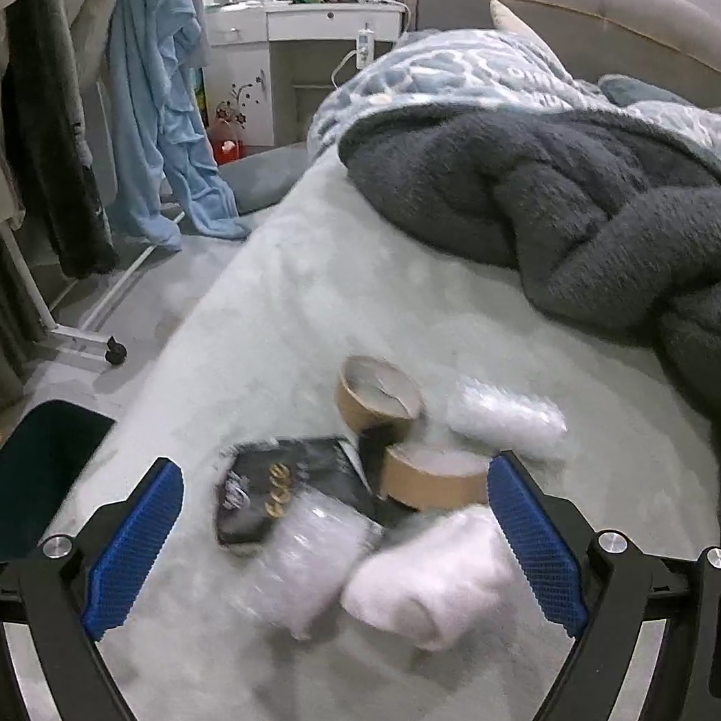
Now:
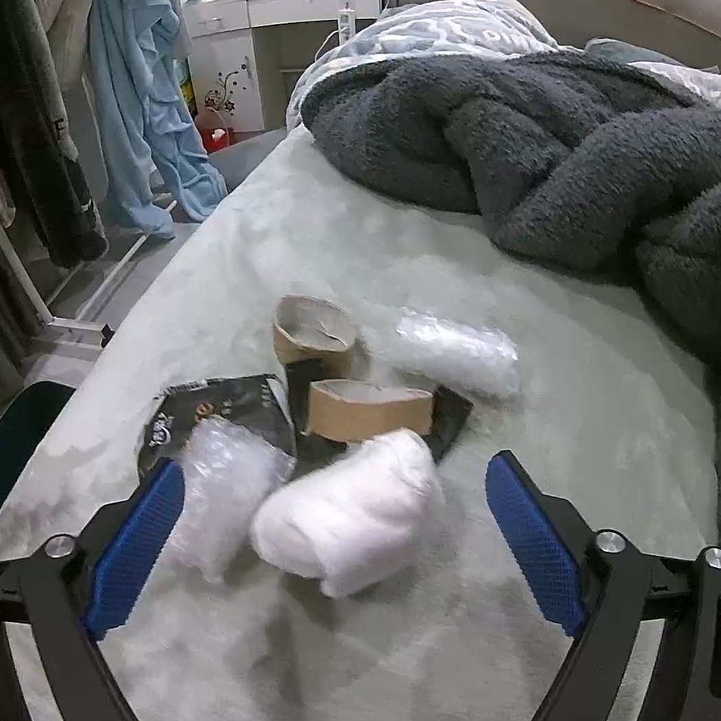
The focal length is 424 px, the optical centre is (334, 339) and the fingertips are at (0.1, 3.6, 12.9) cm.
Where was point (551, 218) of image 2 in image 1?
[590, 286]
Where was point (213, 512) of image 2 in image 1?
[312, 581]
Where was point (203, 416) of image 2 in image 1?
[281, 480]
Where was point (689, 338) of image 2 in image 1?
[702, 401]
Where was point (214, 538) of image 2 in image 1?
[309, 603]
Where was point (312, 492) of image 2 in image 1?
[421, 565]
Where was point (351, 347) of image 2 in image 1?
[416, 411]
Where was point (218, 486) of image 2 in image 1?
[317, 557]
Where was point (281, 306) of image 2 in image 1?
[346, 365]
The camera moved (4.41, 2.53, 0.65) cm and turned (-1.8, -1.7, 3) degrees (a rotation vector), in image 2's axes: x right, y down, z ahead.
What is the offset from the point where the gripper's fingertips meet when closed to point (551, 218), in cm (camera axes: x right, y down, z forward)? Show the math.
In image 1: (590, 286)
Lens distortion: too large to triangulate
Depth: about 25.3 cm
Right of the camera: about 14.8 cm
Down from the camera: about -8.3 cm
Offset = (right, down, depth) - fingertips = (14.8, -8.3, 25.3) - (0.1, 3.6, 12.9) = (14.7, -11.9, 12.4) cm
If I closed now, would that point be between the fingertips? no
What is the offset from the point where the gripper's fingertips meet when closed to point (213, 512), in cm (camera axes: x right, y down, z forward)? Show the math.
In image 1: (312, 581)
Lens distortion: too large to triangulate
Depth: about 14.1 cm
Right of the camera: about -4.4 cm
Down from the camera: about 6.3 cm
Offset = (right, down, depth) - fingertips = (-4.4, 6.3, 14.1) - (0.1, 3.6, 12.9) = (-4.5, 2.7, 1.2) cm
If I closed now, would that point be between the fingertips? no
